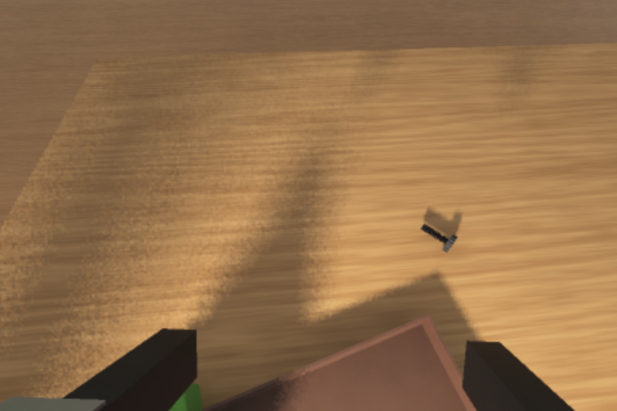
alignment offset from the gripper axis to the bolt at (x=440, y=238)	10.2 cm to the right / 2.7 cm up.
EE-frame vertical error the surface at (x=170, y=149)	12.8 cm up.
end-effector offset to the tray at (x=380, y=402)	3.3 cm to the right / 9.3 cm down / 10.4 cm forward.
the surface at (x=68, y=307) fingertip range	28.7 cm.
